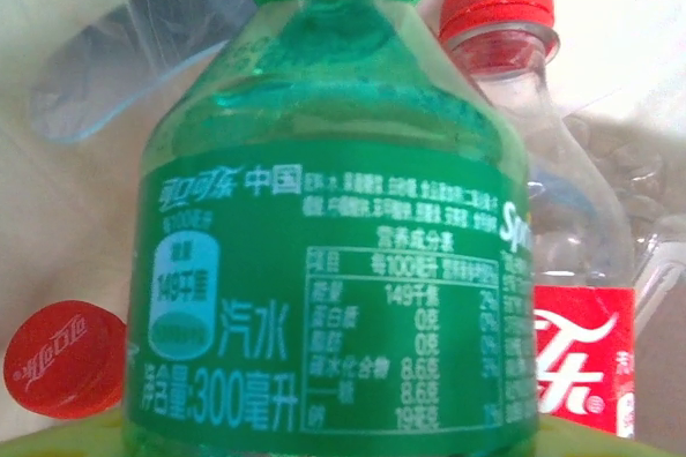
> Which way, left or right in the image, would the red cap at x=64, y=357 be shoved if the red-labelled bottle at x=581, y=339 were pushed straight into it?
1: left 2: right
1: left
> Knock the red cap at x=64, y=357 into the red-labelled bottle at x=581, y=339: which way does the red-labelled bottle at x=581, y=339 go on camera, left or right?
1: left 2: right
2: right
